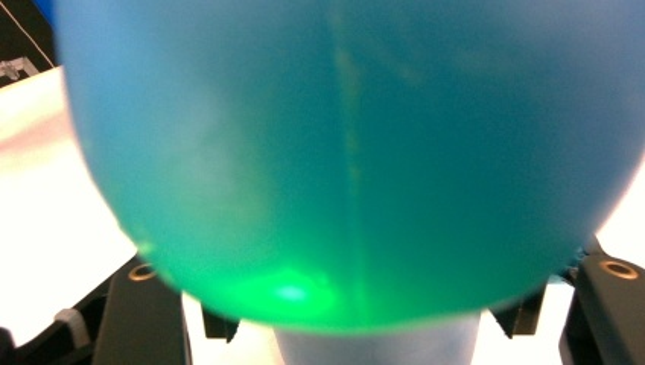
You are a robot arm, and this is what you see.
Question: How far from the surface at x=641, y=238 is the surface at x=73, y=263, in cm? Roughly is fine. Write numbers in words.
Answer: Thirty-two centimetres

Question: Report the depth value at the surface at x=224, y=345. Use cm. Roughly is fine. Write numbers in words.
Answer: Sixteen centimetres

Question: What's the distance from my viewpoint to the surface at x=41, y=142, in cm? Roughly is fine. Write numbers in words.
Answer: Thirty-one centimetres

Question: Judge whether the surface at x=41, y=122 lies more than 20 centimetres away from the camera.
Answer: Yes

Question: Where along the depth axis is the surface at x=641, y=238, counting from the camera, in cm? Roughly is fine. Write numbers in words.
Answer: Seventeen centimetres

